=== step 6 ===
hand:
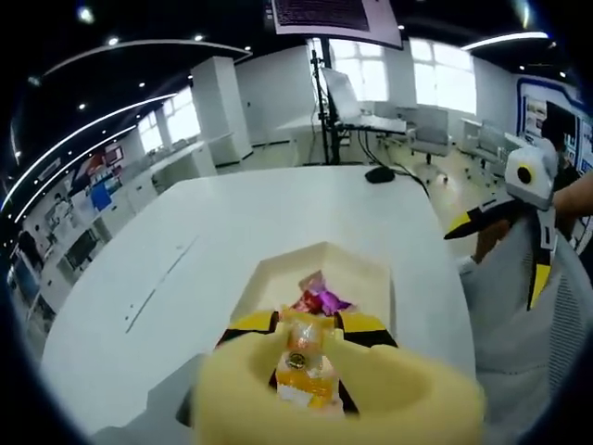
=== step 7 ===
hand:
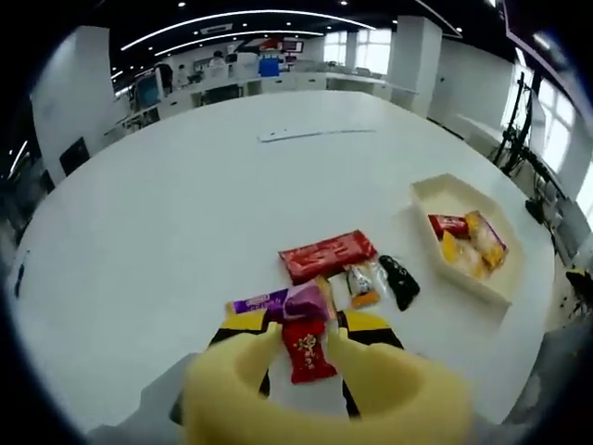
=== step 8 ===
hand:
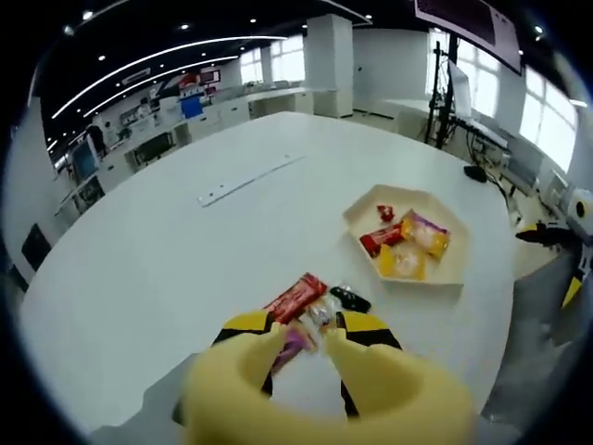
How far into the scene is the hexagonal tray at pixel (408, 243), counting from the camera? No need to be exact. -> The depth is 25 cm.
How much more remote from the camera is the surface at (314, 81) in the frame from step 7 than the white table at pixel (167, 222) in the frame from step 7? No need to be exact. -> Just about 164 cm.
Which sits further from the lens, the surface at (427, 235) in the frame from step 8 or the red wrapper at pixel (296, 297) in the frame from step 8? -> the surface at (427, 235) in the frame from step 8
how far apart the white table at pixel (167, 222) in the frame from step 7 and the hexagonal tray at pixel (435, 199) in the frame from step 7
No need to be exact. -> Best guess: 37 cm.
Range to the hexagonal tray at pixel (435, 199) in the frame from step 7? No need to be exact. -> The depth is 24 cm.
